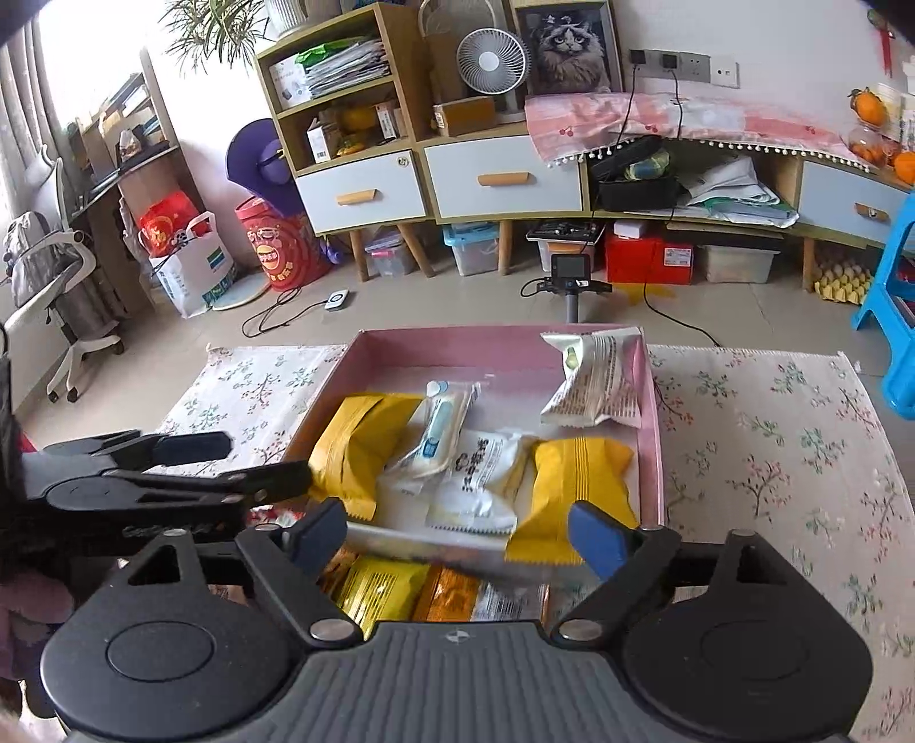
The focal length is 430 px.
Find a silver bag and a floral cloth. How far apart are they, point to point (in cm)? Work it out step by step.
Silver bag: pixel (595, 383), depth ~ 28.4 cm
Floral cloth: pixel (790, 446), depth ~ 25.3 cm
Offset across the image ~ 16.6 cm
Depth offset = 28.4 - 25.3 = 3.1 cm
Total distance = sqrt(offset across the image**2 + depth offset**2) = sqrt(16.6**2 + 3.1**2) = 16.9 cm
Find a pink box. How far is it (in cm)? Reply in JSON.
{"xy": [652, 412], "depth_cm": 25.2}
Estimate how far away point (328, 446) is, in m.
0.287
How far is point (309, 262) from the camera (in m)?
1.322
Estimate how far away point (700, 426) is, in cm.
28.8
